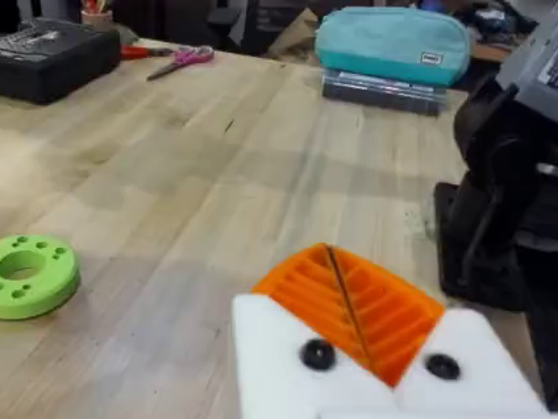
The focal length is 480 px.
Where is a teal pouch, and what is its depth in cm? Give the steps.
Position in the image: (405, 45)
Edge pixels: (319, 29), (469, 55)
Size in pixels = √((469 − 319)² + (55 − 29)²) = 152 px
Actual size ≈ 23.2 cm
Depth = focal length × actual size ÷ size in pixels = 480 × 23.2 ÷ 152 = 73.3 cm
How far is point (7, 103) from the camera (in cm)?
70.1
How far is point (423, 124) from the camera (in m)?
0.727
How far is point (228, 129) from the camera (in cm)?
67.5
